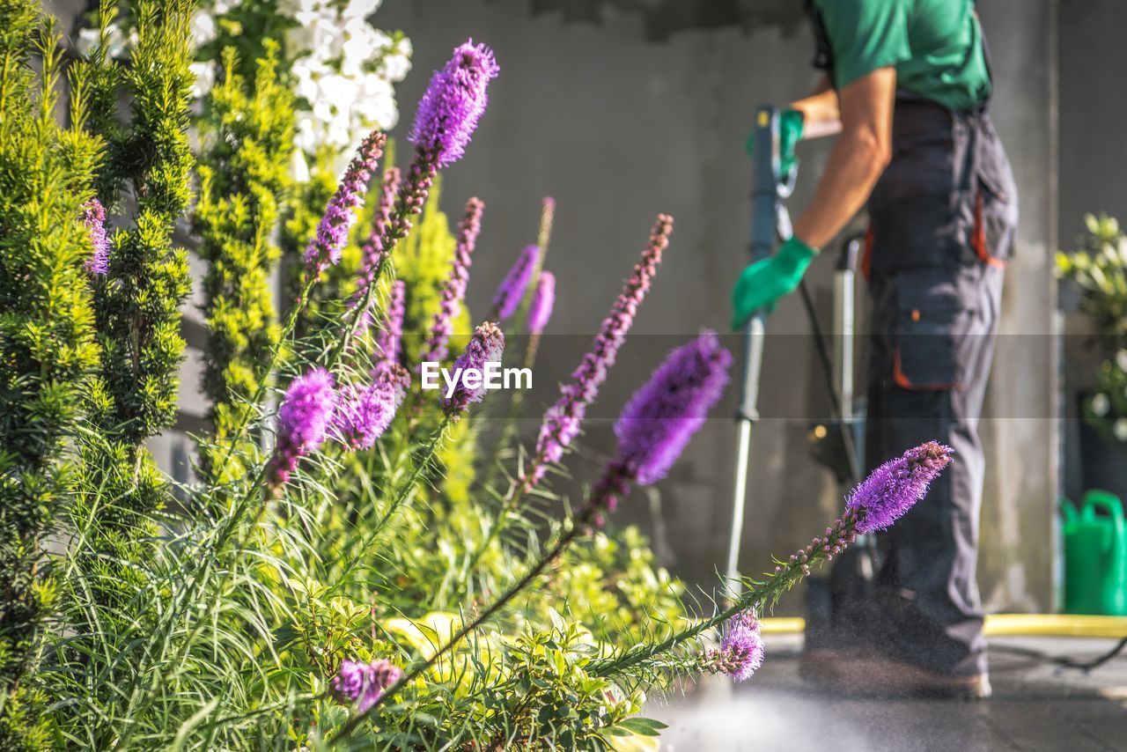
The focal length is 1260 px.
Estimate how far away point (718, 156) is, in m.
3.417
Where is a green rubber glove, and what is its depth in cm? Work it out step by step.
Position in the image: (769, 281)
Opposite edges: (732, 316), (808, 246)
Apparent size = √((808 − 732)² + (316 − 246)²) = 103 px
Physical size ≈ 19.3 cm
Distance from the camera = focal length × physical size ÷ apparent size = 1260 × 19.3 ÷ 103 = 236.1 cm
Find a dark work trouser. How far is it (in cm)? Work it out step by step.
Position in the image: (931, 379)
Opposite edges: (913, 663), (945, 113)
Apparent size = √((945 − 913)² + (663 − 113)²) = 551 px
Physical size ≈ 99.7 cm
Distance from the camera = focal length × physical size ÷ apparent size = 1260 × 99.7 ÷ 551 = 228.0 cm
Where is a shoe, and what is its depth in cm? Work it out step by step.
Position in the image: (887, 675)
Opposite edges: (799, 664), (989, 691)
Apparent size = √((989 − 799)² + (691 − 664)²) = 192 px
Physical size ≈ 28.3 cm
Distance from the camera = focal length × physical size ÷ apparent size = 1260 × 28.3 ÷ 192 = 185.7 cm
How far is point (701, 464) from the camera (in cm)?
334.2
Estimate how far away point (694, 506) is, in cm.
333.9
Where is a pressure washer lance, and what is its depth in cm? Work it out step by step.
Position in the image: (755, 325)
Opposite edges: (732, 599), (772, 108)
Apparent size = √((772 − 732)² + (599 − 108)²) = 493 px
Physical size ≈ 97.9 cm
Distance from the camera = focal length × physical size ÷ apparent size = 1260 × 97.9 ÷ 493 = 250.2 cm
